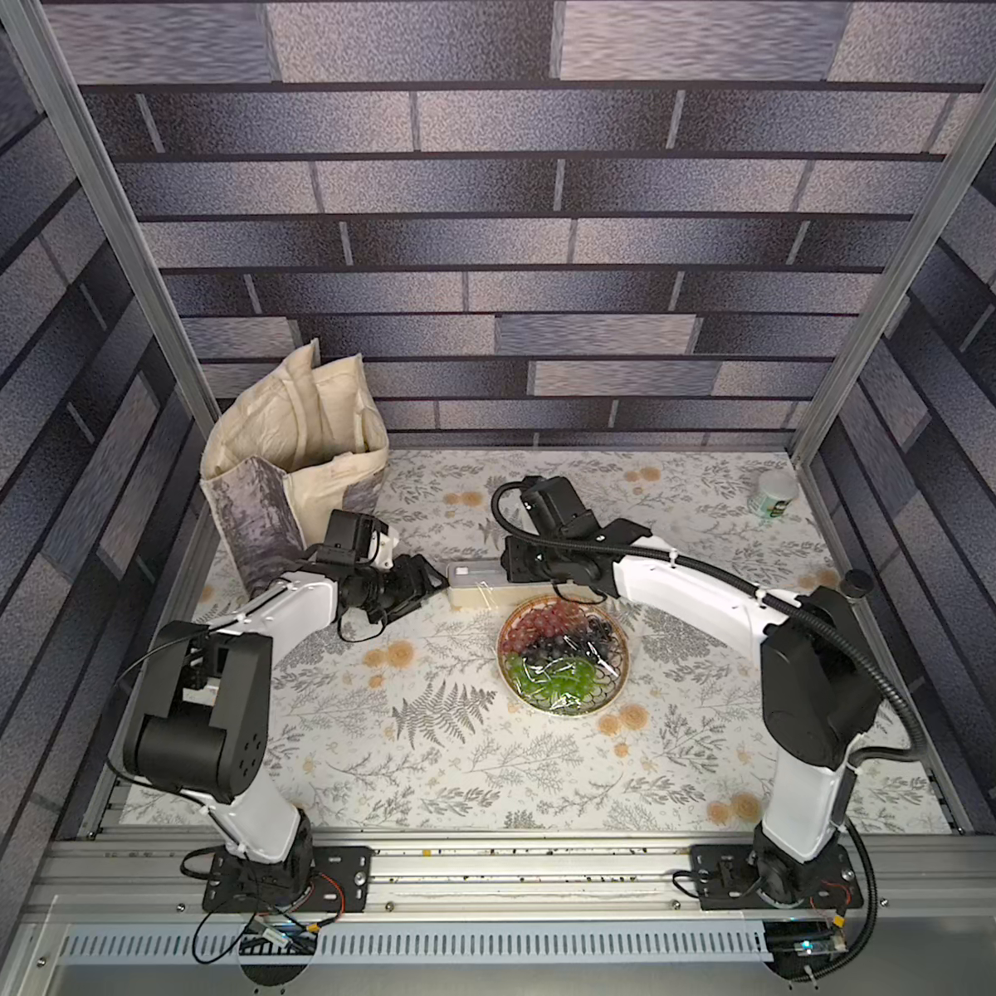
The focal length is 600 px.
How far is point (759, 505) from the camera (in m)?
1.107
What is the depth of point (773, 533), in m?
1.104
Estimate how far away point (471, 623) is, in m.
0.990
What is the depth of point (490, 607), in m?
0.953
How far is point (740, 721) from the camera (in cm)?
88.7
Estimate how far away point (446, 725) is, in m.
0.883
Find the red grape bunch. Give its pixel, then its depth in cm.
(537, 622), 93.1 cm
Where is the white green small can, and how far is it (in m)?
(778, 487), 1.086 m
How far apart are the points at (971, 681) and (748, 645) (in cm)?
55.3
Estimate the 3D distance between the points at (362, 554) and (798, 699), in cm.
52.3
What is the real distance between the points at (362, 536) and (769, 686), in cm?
50.2
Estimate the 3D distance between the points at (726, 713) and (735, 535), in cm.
34.5
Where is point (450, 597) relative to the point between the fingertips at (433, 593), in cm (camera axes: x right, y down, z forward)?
2.3, 1.5, 5.6
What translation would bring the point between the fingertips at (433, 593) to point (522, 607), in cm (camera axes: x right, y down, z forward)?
14.0, 2.7, 2.8
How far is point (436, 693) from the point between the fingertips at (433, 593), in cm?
15.1
